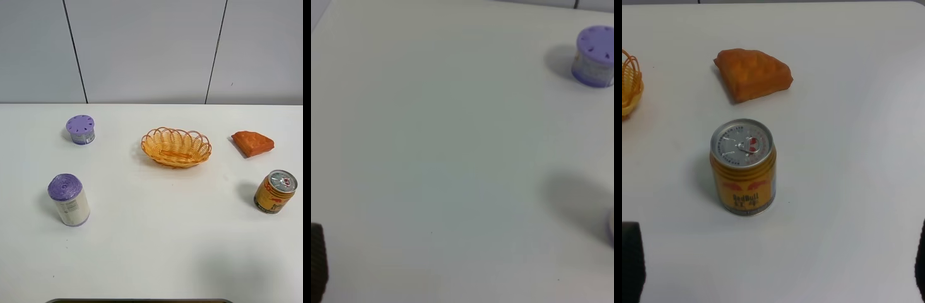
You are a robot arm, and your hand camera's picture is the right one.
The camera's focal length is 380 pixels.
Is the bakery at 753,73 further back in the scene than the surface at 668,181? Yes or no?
Yes
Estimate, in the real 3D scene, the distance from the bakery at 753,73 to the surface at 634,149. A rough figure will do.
Around 18 centimeters
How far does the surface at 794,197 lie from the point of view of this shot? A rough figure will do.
Around 42 centimeters
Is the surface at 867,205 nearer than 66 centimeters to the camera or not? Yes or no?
Yes
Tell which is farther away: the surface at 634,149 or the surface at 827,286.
The surface at 634,149
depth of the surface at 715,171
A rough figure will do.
Around 36 centimeters
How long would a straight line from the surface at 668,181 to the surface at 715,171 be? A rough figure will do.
Around 10 centimeters
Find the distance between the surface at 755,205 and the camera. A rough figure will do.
Around 39 centimeters
